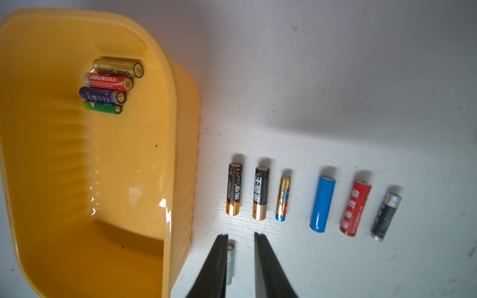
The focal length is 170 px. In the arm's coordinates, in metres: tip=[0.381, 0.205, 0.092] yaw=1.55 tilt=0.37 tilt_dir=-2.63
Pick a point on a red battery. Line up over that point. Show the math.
Red battery: pixel (361, 187)
Spot straight below the gripper: (252, 192)
Offset right in the picture ≈ 0.094 m
Offset up in the picture ≈ 0.013 m
Picture right, in the arm's axes = (cos(yaw), sin(yaw)) = (cos(1.55), sin(1.55)) = (0.021, 1.000)
Picture up, in the arm's axes = (-sin(yaw), cos(yaw)) = (-1.000, 0.021)
Move = offset right · picture right + offset up · picture up = 0.094 · (0.021, 1.000) + 0.013 · (-1.000, 0.021) = (-0.011, 0.094) m
New position = tip + move = (0.381, 0.205) + (-0.011, 0.094) = (0.370, 0.299) m
Length of the move = √((-0.011)² + 0.094²) = 0.095 m
Lined up to begin with (within 0.02 m)? 0.095 ≥ 0.02, so no
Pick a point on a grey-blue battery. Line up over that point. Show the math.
Grey-blue battery: pixel (327, 182)
Spot straight below the gripper: (252, 192)
Offset right in the picture ≈ 0.066 m
Offset up in the picture ≈ 0.014 m
Picture right, in the arm's axes = (cos(yaw), sin(yaw)) = (cos(1.55), sin(1.55)) = (0.021, 1.000)
Picture up, in the arm's axes = (-sin(yaw), cos(yaw)) = (-1.000, 0.021)
Move = offset right · picture right + offset up · picture up = 0.066 · (0.021, 1.000) + 0.014 · (-1.000, 0.021) = (-0.013, 0.066) m
New position = tip + move = (0.381, 0.205) + (-0.013, 0.066) = (0.368, 0.271) m
Length of the move = √((-0.013)² + 0.066²) = 0.067 m
Lined up to begin with (within 0.02 m)? 0.067 ≥ 0.02, so no
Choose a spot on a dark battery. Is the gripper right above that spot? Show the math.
Dark battery: pixel (391, 201)
Spot straight below the gripper: (252, 192)
Offset right in the picture ≈ 0.120 m
Offset up in the picture ≈ 0.001 m
Picture right, in the arm's axes = (cos(yaw), sin(yaw)) = (cos(1.55), sin(1.55)) = (0.021, 1.000)
Picture up, in the arm's axes = (-sin(yaw), cos(yaw)) = (-1.000, 0.021)
Move = offset right · picture right + offset up · picture up = 0.120 · (0.021, 1.000) + 0.001 · (-1.000, 0.021) = (0.002, 0.120) m
New position = tip + move = (0.381, 0.205) + (0.002, 0.120) = (0.383, 0.325) m
Length of the move = √(0.002² + 0.120²) = 0.120 m
Lined up (within 0.02 m)? 0.120 ≥ 0.02, so no
